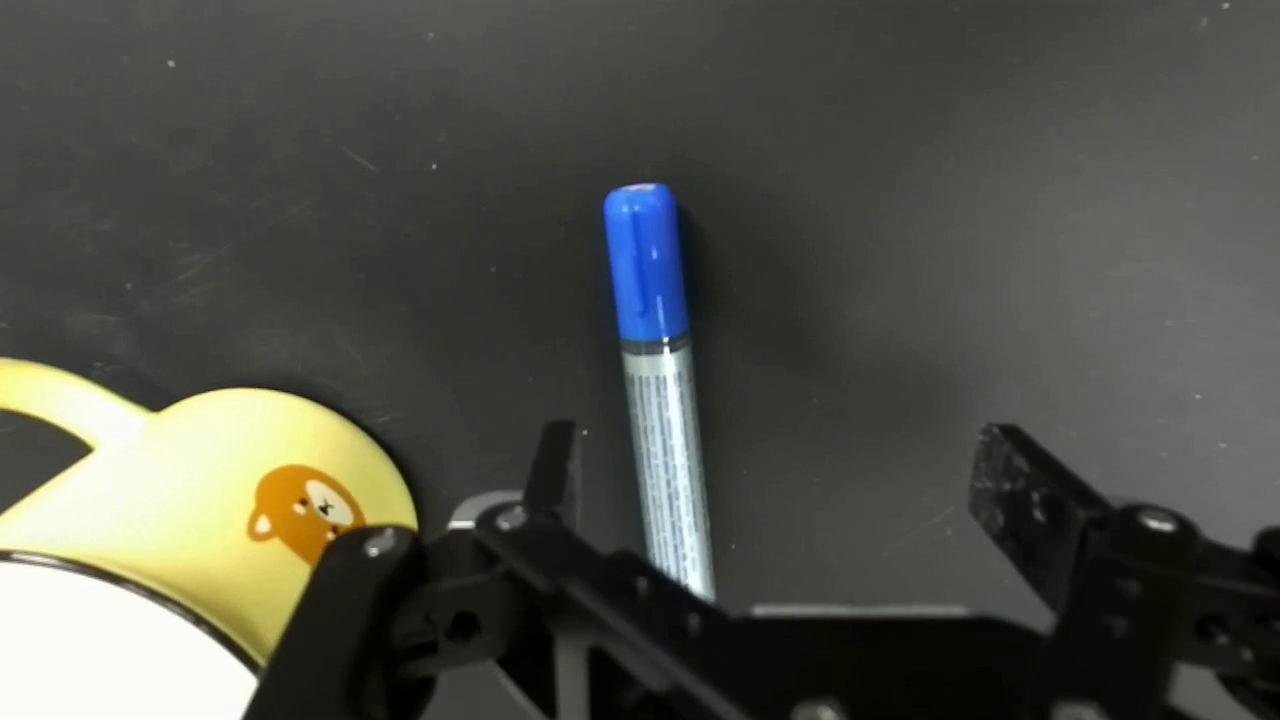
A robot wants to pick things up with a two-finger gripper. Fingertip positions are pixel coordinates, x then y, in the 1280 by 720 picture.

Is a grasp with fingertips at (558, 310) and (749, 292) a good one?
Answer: Yes

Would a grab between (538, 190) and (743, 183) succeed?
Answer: No

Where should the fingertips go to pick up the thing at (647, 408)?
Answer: [[589, 398], [735, 385]]

